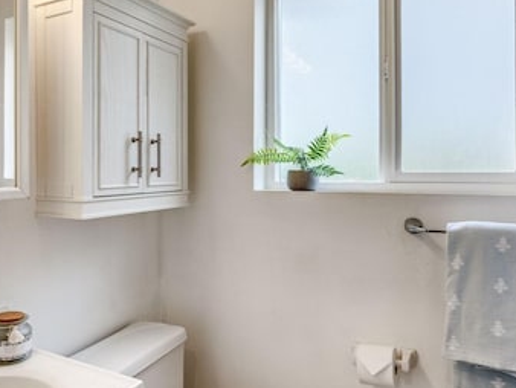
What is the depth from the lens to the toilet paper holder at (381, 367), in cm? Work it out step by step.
Edge pixels: (353, 357), (416, 364)
Real size across the view ≈ 21.2 cm
Apparent size = sqrt((416 - 353)^2 + (364 - 357)^2) = 63 px
Focal length ≈ 450 px
Depth = focal length * real size / apparent size = 450 * 21.2 / 63 = 151.4 cm
